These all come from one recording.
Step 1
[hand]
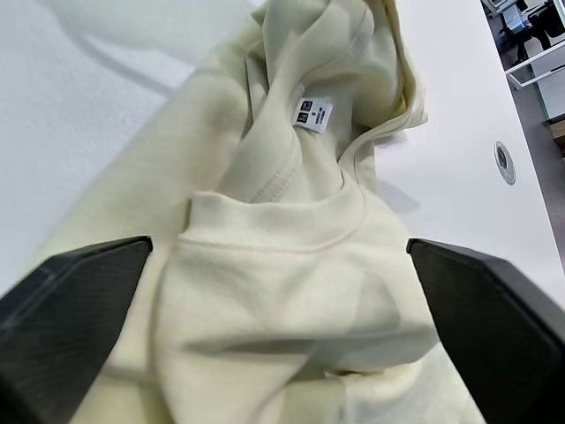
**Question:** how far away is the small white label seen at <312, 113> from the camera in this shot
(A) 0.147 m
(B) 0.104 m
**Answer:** A

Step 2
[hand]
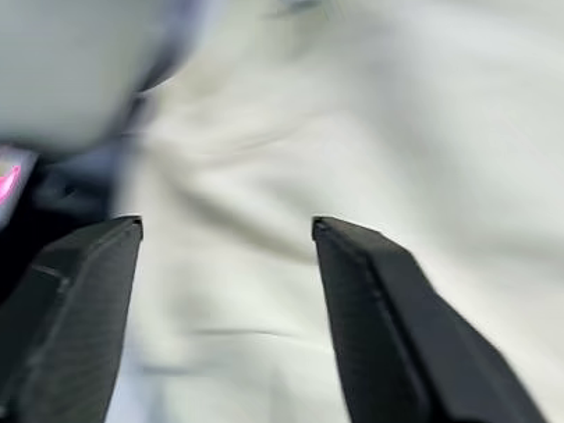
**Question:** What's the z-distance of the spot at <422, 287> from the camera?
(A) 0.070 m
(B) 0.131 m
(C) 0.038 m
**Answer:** A

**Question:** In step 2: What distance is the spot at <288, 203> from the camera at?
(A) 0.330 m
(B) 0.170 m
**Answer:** B

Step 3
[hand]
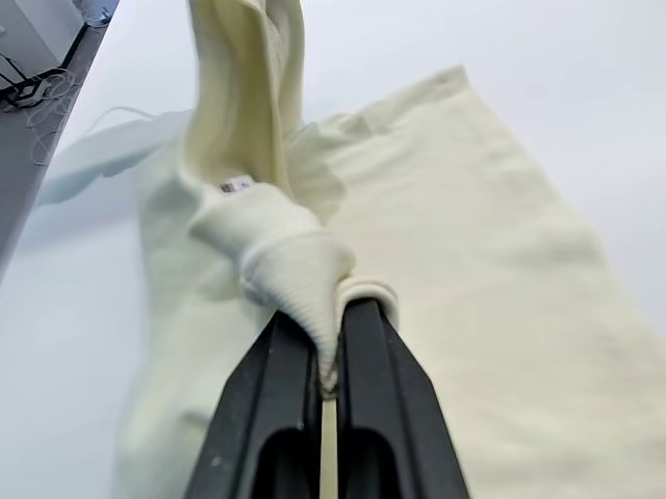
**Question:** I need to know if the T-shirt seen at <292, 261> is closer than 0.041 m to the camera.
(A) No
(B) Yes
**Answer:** A

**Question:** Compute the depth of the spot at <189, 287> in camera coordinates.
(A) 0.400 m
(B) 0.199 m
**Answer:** B

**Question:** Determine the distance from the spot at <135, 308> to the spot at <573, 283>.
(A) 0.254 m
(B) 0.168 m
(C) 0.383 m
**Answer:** A

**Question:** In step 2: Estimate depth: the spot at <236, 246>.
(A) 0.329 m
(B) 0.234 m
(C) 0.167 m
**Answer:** C

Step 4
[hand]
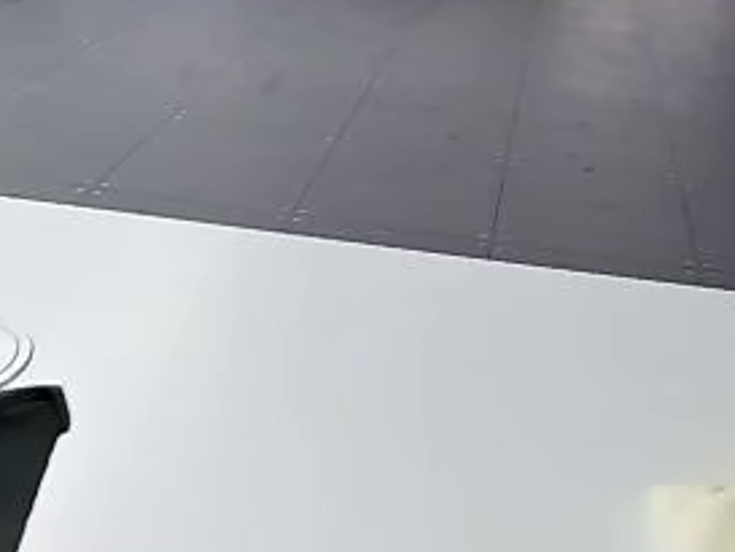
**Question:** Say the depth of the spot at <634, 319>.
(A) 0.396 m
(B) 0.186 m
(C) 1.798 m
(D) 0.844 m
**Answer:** A

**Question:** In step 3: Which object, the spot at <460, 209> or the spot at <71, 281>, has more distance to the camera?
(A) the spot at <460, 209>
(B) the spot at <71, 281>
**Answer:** B

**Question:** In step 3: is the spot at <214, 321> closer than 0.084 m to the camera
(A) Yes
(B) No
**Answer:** B

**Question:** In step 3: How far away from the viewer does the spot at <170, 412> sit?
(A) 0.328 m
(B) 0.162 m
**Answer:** B

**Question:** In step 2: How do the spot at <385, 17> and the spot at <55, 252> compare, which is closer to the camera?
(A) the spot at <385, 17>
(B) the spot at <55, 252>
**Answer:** B

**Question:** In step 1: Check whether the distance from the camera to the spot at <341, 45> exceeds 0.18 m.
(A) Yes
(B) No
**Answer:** B

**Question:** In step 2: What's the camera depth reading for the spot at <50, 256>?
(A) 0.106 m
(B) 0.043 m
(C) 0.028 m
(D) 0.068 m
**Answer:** D

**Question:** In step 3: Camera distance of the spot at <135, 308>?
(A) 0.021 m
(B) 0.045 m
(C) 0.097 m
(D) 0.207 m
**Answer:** D

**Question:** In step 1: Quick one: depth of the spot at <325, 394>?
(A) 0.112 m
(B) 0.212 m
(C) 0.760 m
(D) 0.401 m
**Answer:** A

